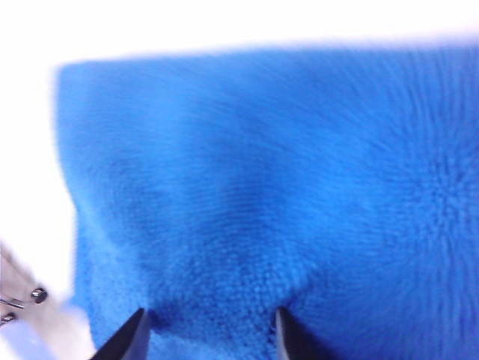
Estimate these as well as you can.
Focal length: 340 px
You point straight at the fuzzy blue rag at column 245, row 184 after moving 9 mm right and 23 mm up.
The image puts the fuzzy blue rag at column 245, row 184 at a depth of 109 mm.
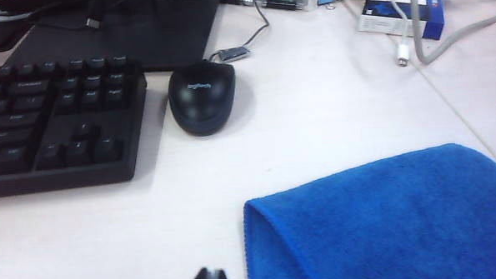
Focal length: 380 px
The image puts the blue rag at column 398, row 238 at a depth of 226 mm.
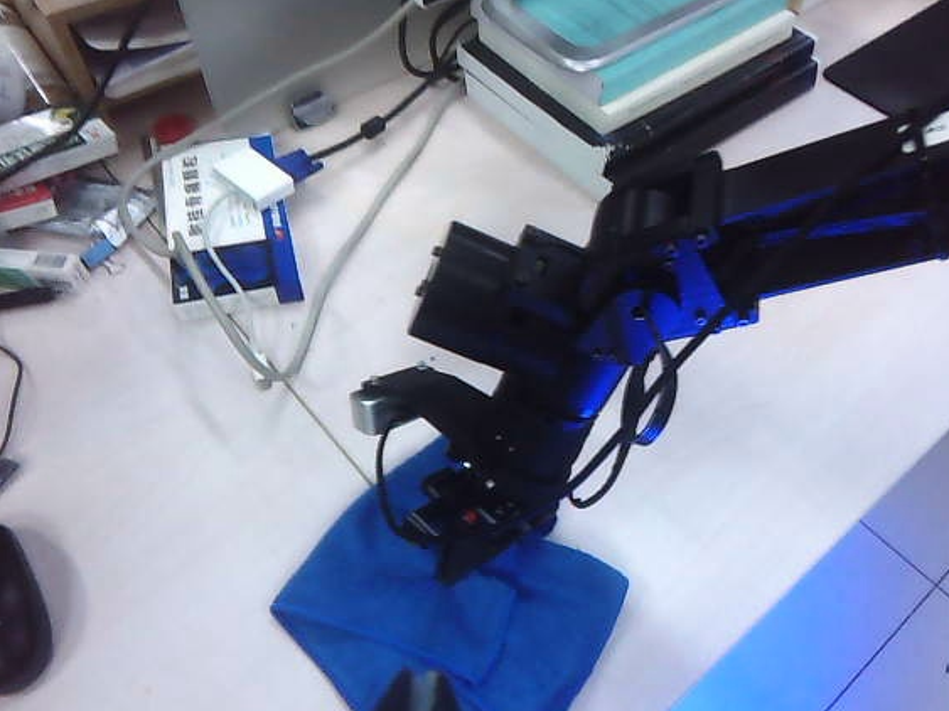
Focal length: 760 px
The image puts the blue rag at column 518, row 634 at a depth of 467 mm.
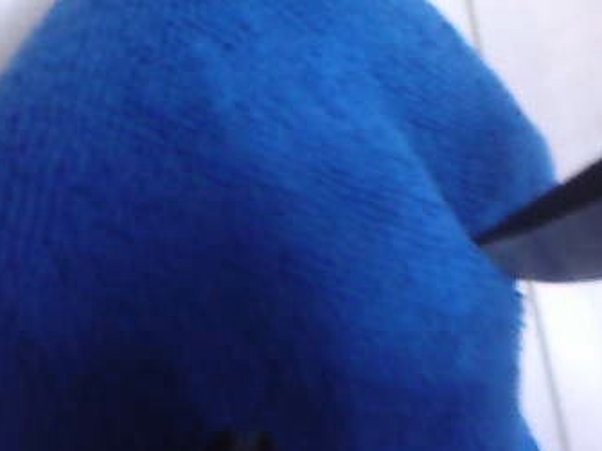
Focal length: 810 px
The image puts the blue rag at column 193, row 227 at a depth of 120 mm.
